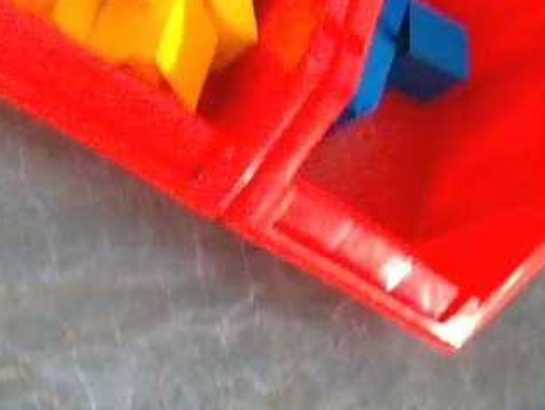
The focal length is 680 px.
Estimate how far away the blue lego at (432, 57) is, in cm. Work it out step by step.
Physical size ≈ 4.2 cm
Opposite edges: (420, 99), (445, 15)
Apparent size = sqrt((445 - 420)^2 + (99 - 15)^2) = 88 px
Distance from the camera = focal length * physical size / apparent size = 680 * 4.2 / 88 = 32.5 cm
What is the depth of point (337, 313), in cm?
30.0
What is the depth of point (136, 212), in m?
0.262
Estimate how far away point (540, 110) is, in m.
0.305
